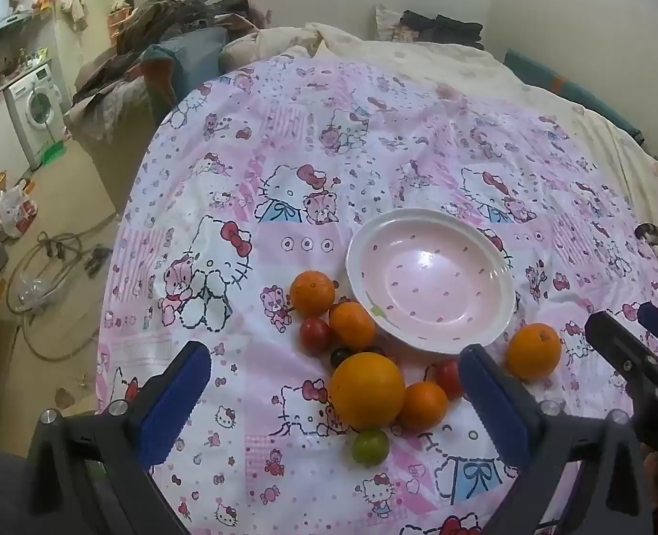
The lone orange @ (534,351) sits 0.228 m from the camera.
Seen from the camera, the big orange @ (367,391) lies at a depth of 0.193 m.
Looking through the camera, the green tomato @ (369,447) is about 0.188 m away.
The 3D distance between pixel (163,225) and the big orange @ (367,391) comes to 0.313 m.
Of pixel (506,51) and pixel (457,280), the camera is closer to pixel (457,280).
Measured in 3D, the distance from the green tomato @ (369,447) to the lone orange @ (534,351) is 0.183 m.
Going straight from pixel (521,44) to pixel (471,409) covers 1.825 m.
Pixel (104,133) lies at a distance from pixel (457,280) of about 0.832 m.
